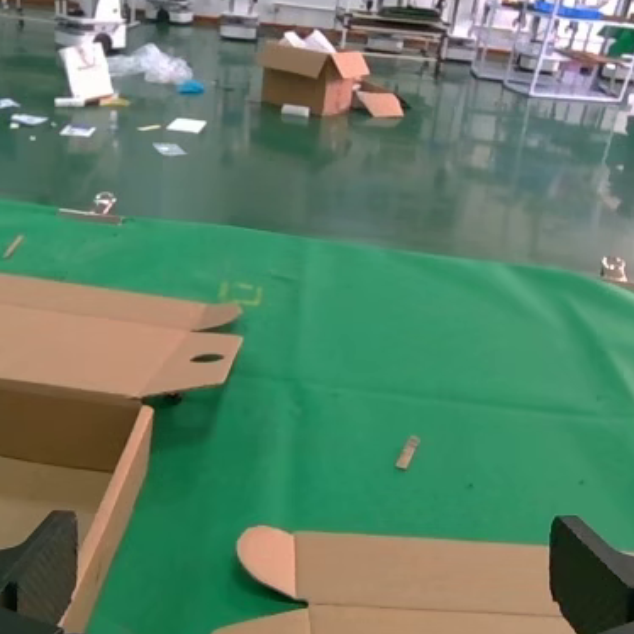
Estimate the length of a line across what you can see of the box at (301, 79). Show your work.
Actual span ≈ 56.7 cm
Edges: (263, 75), (354, 85)
Span in pixels = √((354 − 263)² + (85 − 75)²) = 92 px
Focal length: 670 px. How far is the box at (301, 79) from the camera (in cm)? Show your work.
Depth = focal length × actual span / span in pixels = 670 × 56.7 / 92 = 412.9 cm
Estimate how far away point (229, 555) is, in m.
0.36
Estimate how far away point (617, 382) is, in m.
0.54
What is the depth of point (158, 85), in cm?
440.2
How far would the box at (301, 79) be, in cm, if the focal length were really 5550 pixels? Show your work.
Depth = focal length × actual span / span in pixels = 5550 × 56.7 / 92 = 3420.5 cm
